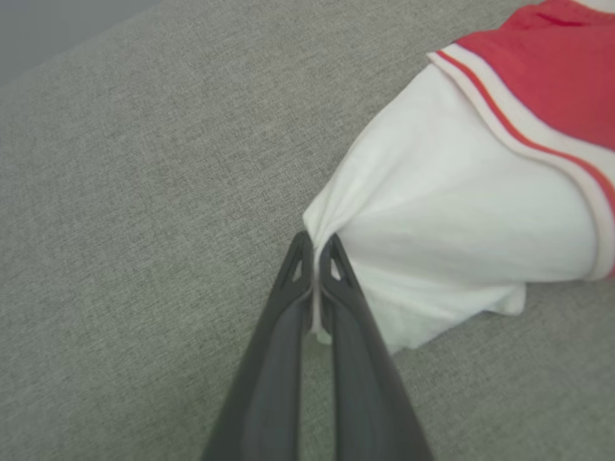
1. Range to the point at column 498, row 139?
Its depth is about 4.6 inches.
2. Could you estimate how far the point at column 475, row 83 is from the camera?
Looks like 4.9 inches.
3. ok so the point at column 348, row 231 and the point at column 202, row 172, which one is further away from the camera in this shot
The point at column 202, row 172 is deeper.
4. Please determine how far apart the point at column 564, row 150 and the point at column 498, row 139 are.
About 0.9 inches, straight-line.
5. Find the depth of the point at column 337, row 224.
Approximately 3.9 inches.
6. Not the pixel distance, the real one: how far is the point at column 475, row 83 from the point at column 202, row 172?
My estimate is 4.9 inches.
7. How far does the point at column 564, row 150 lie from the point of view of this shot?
It's 4.3 inches away.
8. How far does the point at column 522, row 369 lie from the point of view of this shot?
It's 4.5 inches away.
